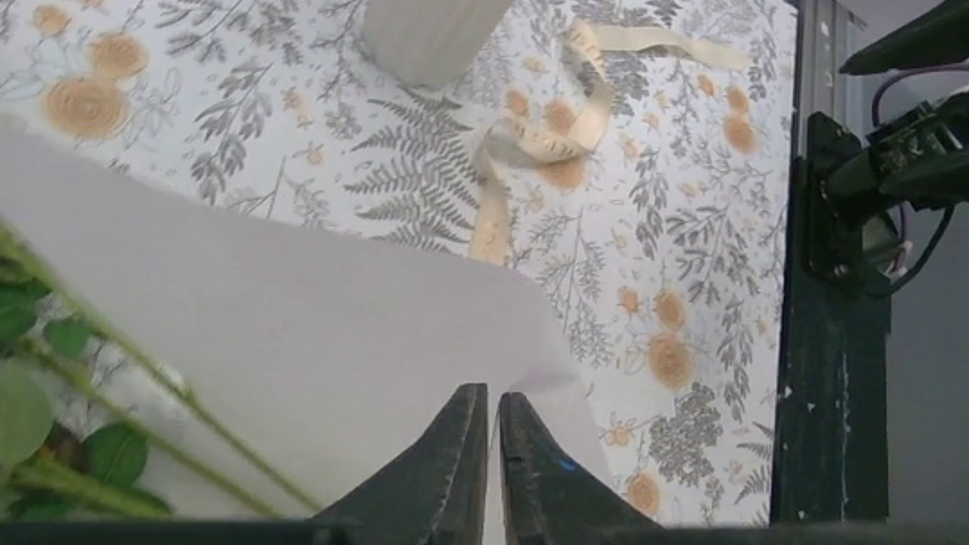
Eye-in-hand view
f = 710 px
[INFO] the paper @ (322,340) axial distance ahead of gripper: 16.9 cm
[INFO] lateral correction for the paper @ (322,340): left
